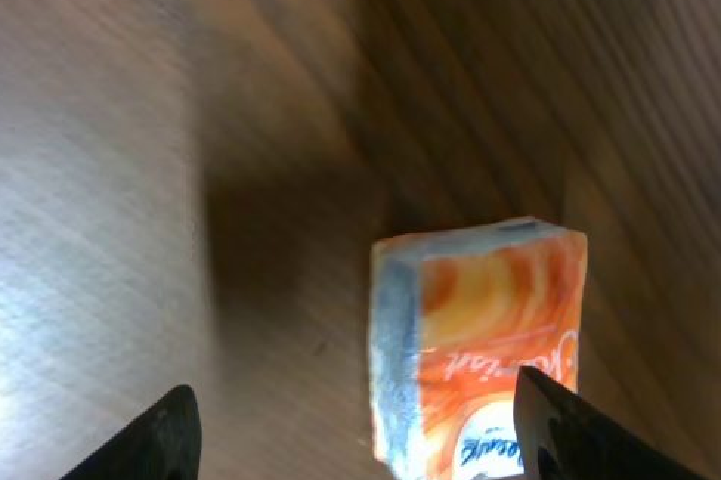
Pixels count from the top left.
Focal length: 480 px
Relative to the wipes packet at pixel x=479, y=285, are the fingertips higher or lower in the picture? In the picture, the fingertips appear lower than the wipes packet at pixel x=479, y=285.
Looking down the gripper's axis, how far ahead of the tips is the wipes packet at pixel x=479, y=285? Roughly 1.0 in ahead of the tips.
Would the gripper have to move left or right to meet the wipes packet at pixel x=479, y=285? From what I can see, right.
